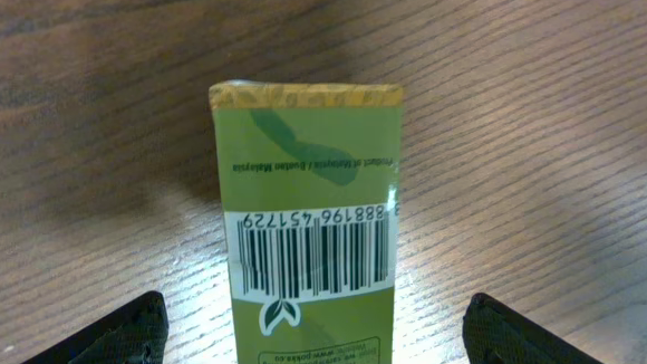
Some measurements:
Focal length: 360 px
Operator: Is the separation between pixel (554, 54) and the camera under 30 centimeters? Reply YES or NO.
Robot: YES
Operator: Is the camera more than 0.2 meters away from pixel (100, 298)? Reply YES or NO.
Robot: NO
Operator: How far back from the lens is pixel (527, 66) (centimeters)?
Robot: about 14 centimeters
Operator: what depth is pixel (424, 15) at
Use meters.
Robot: about 0.13 meters
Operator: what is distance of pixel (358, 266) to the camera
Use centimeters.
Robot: about 7 centimeters
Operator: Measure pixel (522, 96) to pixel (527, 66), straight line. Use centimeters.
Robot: about 1 centimeter
